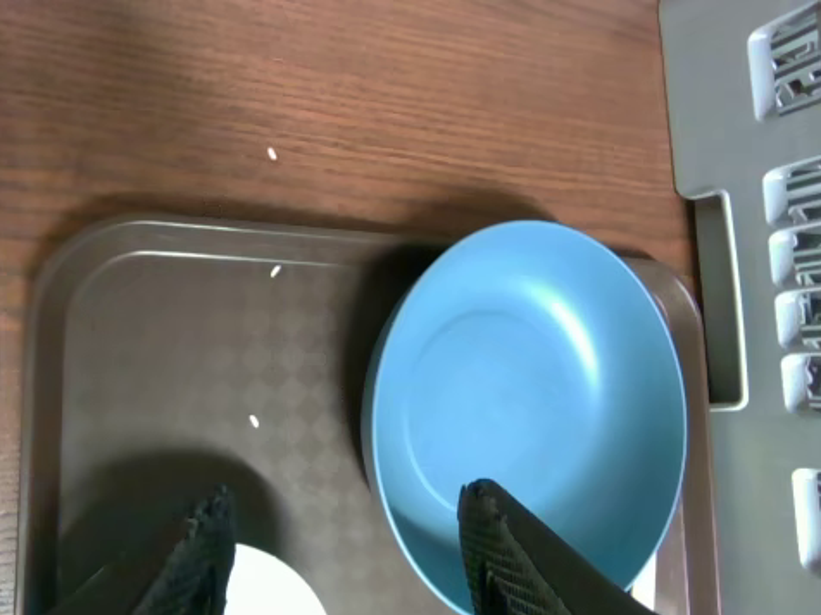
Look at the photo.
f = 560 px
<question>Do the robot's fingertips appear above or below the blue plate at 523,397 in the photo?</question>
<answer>In the photo, the robot's fingertips are below the blue plate at 523,397.</answer>
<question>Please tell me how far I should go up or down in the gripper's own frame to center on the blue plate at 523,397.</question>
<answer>You'd move 118 mm down.</answer>
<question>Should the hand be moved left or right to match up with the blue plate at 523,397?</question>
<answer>Right, judging by the image.</answer>
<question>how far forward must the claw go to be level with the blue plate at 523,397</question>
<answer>About 203 mm.</answer>
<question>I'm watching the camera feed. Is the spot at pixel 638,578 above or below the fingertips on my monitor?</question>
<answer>The spot at pixel 638,578 appears below the fingertips in the picture.</answer>
